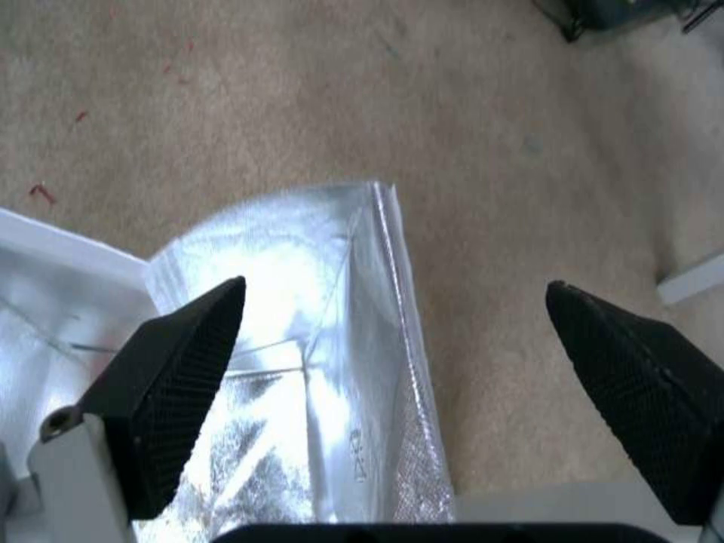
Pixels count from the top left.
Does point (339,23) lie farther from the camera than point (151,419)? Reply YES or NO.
YES.
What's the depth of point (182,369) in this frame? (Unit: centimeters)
8.1 centimeters.
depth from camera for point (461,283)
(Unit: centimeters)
48.7 centimeters.
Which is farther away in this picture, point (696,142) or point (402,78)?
Point (696,142).
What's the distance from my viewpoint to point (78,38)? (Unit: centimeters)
43.8 centimeters.
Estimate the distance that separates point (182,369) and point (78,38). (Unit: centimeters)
52.3 centimeters.
